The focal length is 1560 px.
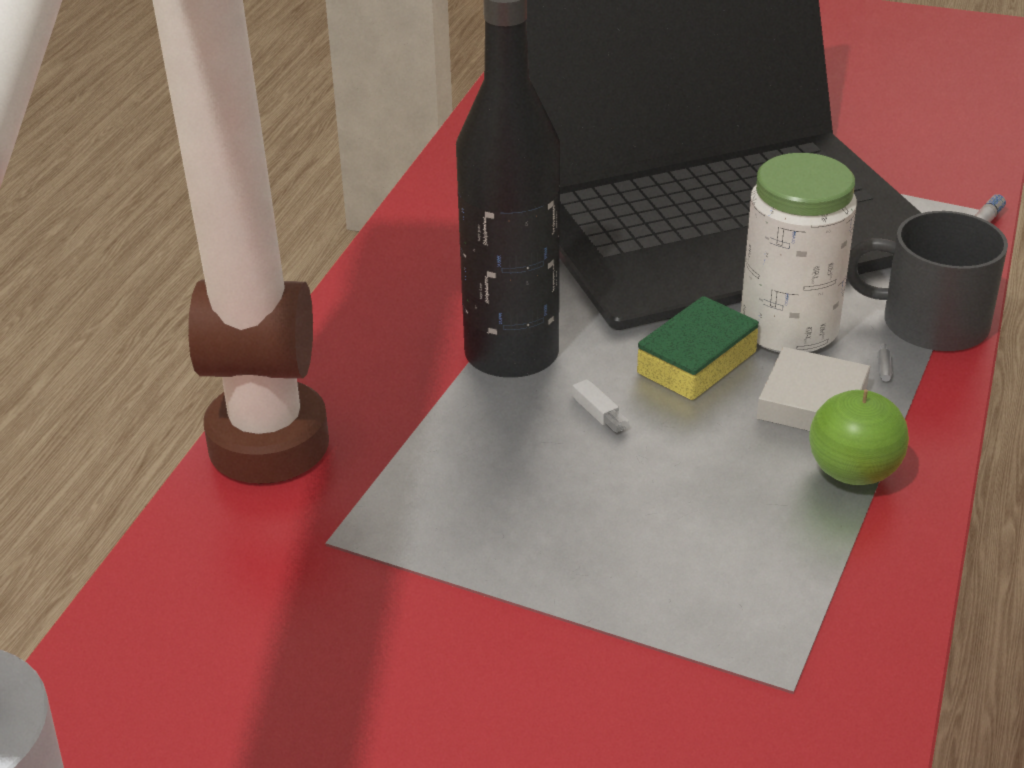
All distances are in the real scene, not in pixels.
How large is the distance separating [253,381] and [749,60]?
2.051 feet

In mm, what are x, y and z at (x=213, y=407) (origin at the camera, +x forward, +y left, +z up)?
(1146, 219, -17)

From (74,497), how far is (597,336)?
143.2cm

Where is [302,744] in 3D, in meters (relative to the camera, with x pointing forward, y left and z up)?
(0.941, 0.126, -0.217)

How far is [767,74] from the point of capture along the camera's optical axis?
1.473 m

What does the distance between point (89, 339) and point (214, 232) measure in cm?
187.4

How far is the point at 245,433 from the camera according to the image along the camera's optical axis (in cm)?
112.2

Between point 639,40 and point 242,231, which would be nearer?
point 242,231

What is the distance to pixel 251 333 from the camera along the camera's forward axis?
41.88 inches

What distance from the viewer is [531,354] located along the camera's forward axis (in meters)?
1.214

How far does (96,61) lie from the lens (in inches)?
145.48

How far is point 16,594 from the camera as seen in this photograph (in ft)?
7.521

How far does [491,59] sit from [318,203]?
211.4 centimetres

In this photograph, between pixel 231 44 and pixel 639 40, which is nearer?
pixel 231 44

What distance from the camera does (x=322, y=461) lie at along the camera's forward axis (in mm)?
1150

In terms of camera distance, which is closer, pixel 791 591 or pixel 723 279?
pixel 791 591

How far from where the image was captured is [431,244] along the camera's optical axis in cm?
138.4
